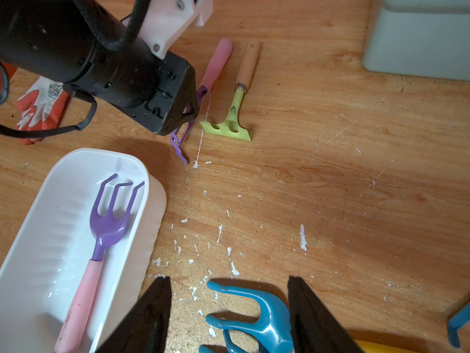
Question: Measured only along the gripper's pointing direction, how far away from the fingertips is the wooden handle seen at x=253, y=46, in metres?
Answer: Around 0.327 metres

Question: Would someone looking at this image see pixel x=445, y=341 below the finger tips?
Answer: Yes

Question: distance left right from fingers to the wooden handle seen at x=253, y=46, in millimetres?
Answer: Right: 31 millimetres

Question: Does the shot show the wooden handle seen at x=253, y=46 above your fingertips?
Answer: Yes

